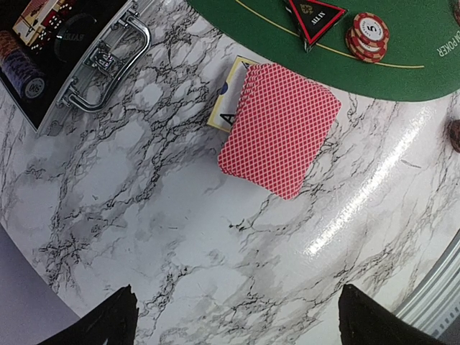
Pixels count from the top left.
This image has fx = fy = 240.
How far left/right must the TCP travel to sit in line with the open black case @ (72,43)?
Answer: Left 18 cm
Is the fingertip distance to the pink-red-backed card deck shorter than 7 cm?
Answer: No
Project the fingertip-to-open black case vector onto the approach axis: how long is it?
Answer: 18 cm
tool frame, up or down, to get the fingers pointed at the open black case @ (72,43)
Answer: Up
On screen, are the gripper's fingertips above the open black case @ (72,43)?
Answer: No
